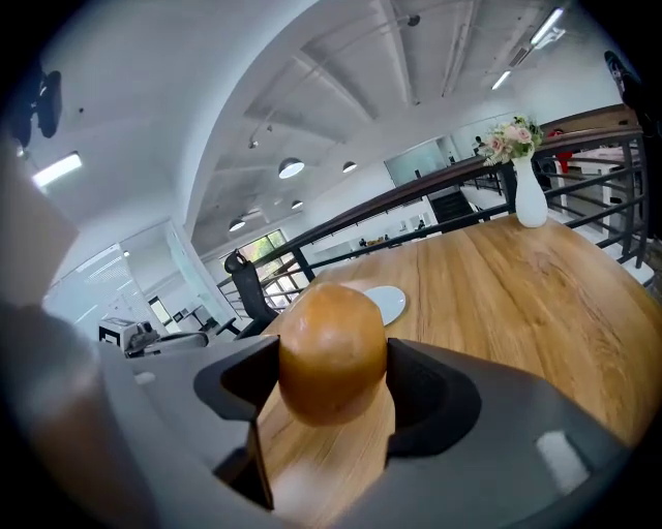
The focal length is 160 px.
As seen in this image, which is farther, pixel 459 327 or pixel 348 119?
pixel 348 119

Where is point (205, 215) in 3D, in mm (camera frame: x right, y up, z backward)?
(-4410, 1610, -4409)

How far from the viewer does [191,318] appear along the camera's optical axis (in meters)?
3.692

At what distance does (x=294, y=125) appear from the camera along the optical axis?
321.1 cm

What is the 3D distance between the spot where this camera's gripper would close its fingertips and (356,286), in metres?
0.426

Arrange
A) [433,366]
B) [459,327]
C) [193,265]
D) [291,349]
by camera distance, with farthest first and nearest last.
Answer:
[193,265] > [459,327] > [291,349] > [433,366]

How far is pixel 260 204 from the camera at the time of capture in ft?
17.950

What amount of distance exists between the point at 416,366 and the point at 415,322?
0.848 ft

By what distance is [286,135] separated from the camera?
3391 mm

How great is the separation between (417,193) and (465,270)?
416 millimetres

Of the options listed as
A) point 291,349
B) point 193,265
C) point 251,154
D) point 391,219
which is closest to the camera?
point 291,349

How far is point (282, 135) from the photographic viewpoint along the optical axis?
10.933ft

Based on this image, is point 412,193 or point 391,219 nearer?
point 412,193

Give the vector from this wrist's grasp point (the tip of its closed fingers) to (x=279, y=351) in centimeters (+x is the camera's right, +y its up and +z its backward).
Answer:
(-2.3, 0.1, 2.6)

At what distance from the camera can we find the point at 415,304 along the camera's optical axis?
319 mm

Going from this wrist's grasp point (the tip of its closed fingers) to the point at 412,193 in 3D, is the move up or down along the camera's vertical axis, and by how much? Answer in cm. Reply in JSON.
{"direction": "up", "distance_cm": 34.6}

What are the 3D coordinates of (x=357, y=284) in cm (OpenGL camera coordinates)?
(8.6, -8.0, -53.0)

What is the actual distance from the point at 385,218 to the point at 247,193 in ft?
16.747

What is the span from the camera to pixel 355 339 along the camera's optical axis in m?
0.078

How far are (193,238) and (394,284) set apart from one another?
20.608 feet

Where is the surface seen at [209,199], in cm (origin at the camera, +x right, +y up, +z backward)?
(-390.8, 196.8, -400.4)

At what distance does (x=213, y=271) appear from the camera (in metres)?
4.665

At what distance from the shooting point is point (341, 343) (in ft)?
0.248

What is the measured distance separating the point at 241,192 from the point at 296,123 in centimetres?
299.9

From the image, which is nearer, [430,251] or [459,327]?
[459,327]

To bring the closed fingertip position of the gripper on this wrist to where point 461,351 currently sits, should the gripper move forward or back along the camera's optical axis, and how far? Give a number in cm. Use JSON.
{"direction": "forward", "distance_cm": 6.8}

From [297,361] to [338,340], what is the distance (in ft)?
0.082
